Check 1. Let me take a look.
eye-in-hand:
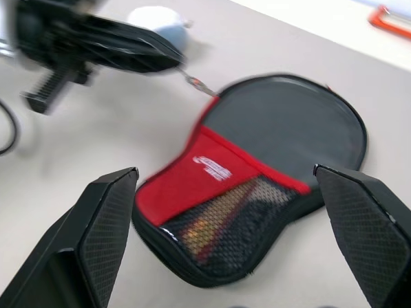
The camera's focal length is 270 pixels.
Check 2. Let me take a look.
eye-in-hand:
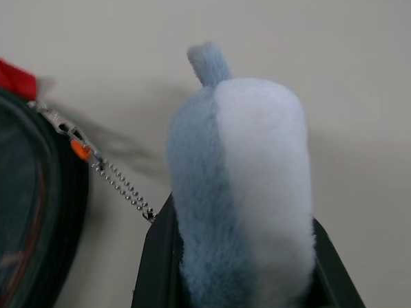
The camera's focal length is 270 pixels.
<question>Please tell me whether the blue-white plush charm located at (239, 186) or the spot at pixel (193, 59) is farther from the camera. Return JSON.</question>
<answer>{"answer": "spot at pixel (193, 59)"}</answer>
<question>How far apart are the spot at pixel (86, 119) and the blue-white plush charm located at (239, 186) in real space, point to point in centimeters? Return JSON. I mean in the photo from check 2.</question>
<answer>{"answer_cm": 12}</answer>
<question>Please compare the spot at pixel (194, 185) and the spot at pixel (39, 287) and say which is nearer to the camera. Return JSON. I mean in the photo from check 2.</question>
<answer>{"answer": "spot at pixel (194, 185)"}</answer>
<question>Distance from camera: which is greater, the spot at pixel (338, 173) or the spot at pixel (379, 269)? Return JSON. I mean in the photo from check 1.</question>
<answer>{"answer": "spot at pixel (338, 173)"}</answer>
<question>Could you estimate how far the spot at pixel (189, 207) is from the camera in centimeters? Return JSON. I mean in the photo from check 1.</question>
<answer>{"answer_cm": 24}</answer>
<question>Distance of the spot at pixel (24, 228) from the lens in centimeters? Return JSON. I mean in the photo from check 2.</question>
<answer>{"answer_cm": 11}</answer>
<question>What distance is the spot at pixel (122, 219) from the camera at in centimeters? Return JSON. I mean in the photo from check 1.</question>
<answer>{"answer_cm": 9}</answer>
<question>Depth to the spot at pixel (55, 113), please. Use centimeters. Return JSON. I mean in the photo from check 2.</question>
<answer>{"answer_cm": 14}</answer>
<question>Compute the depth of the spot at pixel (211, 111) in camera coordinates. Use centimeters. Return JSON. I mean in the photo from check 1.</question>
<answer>{"answer_cm": 31}</answer>
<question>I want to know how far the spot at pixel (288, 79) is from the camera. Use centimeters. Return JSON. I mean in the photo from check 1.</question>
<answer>{"answer_cm": 34}</answer>
